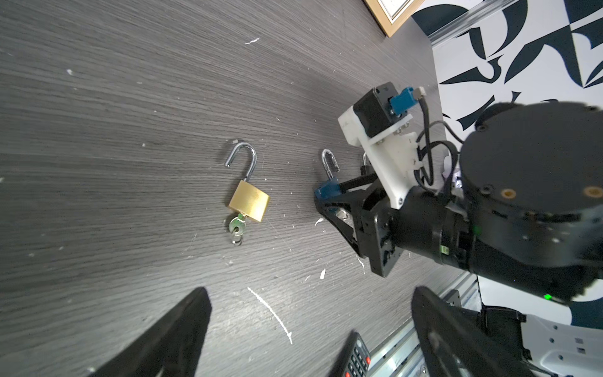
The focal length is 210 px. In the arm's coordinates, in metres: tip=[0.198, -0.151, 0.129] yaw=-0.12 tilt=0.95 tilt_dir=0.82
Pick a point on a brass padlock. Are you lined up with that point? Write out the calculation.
Brass padlock: pixel (250, 199)
Going straight down, the gripper lands at: (217, 271)
Error right in the image ≈ 0.021 m
Error up in the image ≈ 0.060 m
Image right, in the arm's axes = (cos(yaw), sin(yaw)) = (cos(-0.12), sin(-0.12)) = (0.993, -0.120)
Image up, in the arm's axes = (-sin(yaw), cos(yaw)) = (0.120, 0.993)
Move = error right · image right + error up · image up = 0.021 · (0.993, -0.120) + 0.060 · (0.120, 0.993) = (0.028, 0.057) m
Target = tip + move = (0.198, -0.151) + (0.028, 0.057) = (0.226, -0.094) m
Length of the move = √(0.028² + 0.057²) = 0.064 m
Lined up (within 0.02 m)? 0.064 ≥ 0.02, so no
